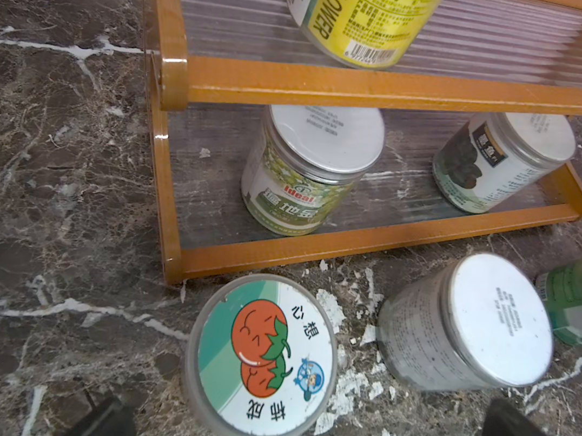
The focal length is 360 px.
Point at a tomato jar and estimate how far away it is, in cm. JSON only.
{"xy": [259, 363], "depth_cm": 19.3}
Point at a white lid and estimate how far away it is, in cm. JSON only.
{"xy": [335, 138], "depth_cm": 23.6}
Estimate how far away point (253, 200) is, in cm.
28.9
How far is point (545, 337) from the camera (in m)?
0.25
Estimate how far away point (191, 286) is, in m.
0.28
